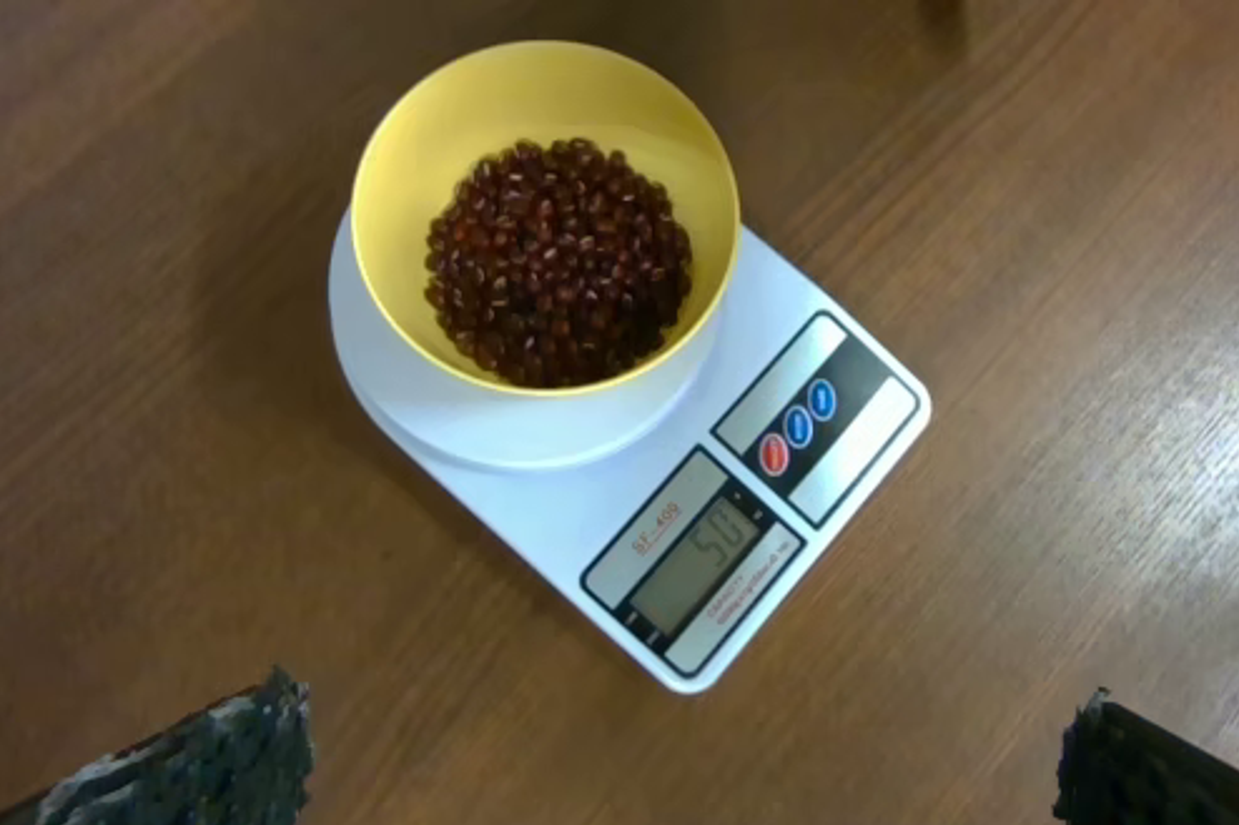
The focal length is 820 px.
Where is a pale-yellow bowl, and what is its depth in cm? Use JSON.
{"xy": [537, 89], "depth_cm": 27.9}
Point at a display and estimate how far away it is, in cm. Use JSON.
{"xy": [723, 535], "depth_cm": 30.5}
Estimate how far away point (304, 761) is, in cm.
9.5
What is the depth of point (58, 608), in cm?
30.0
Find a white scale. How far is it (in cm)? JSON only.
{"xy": [673, 487], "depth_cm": 30.2}
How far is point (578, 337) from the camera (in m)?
0.282
